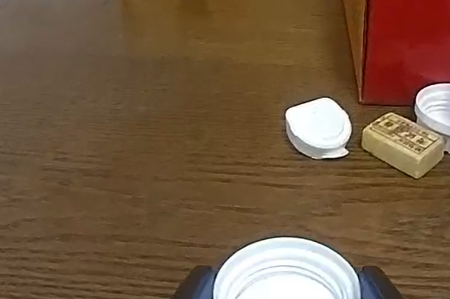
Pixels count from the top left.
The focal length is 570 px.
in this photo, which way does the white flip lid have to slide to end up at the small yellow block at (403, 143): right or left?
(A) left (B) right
(B) right
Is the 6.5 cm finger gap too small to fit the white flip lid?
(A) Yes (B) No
(B) No
